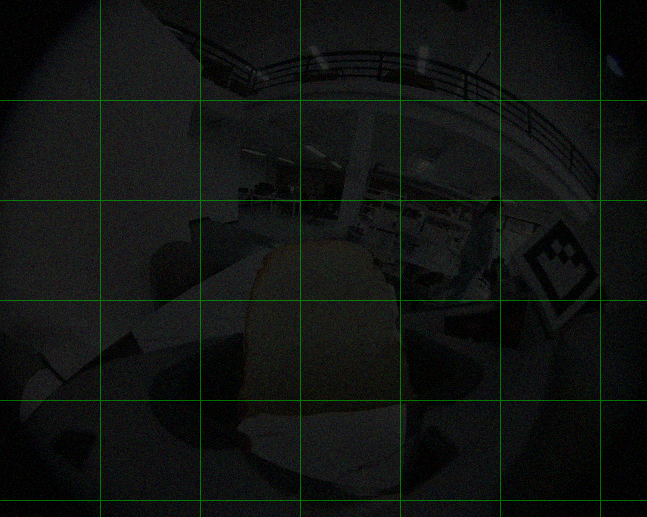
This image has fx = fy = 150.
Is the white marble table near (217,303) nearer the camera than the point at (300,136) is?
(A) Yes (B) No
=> A
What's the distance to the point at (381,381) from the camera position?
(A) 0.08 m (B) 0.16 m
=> A
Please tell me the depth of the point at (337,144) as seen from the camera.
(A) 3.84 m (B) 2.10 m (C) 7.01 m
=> A
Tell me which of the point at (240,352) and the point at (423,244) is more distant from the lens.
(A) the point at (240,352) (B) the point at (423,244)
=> B
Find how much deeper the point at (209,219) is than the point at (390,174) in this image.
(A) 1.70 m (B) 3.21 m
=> A
